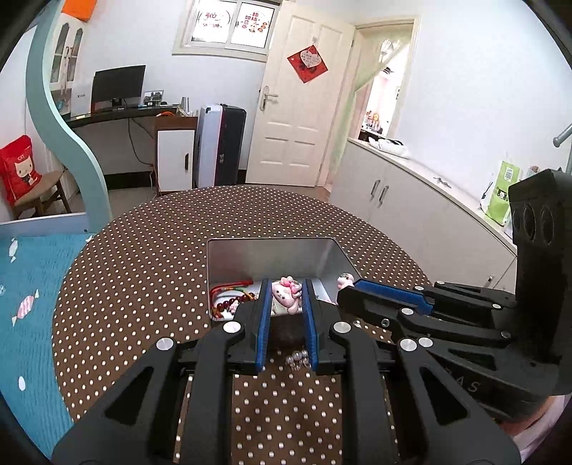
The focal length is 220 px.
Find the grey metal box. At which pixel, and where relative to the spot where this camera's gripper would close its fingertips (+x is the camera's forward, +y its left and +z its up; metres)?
(272, 258), offset (0.110, 0.015, 0.005)

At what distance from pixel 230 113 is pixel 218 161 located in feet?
1.292

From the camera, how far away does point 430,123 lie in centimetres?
112.8

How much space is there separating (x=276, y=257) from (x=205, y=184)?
164.4 cm

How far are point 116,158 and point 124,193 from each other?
0.380 metres

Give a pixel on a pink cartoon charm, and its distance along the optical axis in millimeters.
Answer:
[285,294], 128 millimeters

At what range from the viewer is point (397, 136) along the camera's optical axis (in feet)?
4.616

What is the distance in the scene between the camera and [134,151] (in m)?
1.634

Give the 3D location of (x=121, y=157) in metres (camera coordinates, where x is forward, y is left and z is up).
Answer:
(1.597, 1.599, 0.717)

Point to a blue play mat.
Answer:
(25,304)

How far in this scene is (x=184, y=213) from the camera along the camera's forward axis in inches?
13.89

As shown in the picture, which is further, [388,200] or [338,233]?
[388,200]

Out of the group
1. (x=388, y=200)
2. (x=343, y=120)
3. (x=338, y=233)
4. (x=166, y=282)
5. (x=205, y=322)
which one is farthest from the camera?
(x=343, y=120)

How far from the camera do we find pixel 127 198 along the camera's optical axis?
62.76 inches

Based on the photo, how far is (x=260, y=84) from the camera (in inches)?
68.00

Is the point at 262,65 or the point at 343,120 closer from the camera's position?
the point at 262,65

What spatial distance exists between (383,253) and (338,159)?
2.271 m

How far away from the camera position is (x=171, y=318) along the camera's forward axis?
7.58 inches

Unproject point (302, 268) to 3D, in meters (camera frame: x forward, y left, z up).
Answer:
(0.266, -0.020, -0.046)

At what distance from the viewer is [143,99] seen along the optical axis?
1320 millimetres
